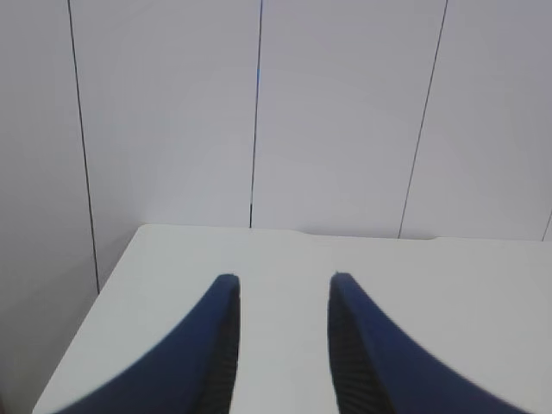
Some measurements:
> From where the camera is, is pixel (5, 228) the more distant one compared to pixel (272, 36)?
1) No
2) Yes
2
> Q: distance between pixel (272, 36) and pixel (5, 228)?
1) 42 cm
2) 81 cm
2
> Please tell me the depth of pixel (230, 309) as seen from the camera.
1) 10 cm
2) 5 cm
1
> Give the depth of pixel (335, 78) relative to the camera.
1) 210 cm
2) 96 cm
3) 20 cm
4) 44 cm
2
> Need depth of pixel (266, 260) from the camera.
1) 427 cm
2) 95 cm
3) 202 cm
2
